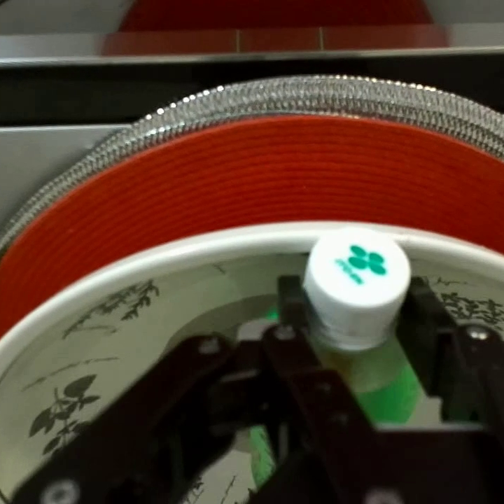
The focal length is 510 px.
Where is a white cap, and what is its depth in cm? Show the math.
Position in the image: (357, 281)
Endpoints: (336, 347), (370, 230)
Span in the image = √((370 - 336)² + (347 - 230)²) = 122 px
Physical span ≈ 3.8 cm
Depth = focal length × physical span / span in the image = 510 × 3.8 / 122 = 15.9 cm
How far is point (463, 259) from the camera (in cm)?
17.6
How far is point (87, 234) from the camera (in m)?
0.242
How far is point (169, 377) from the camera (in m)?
0.108
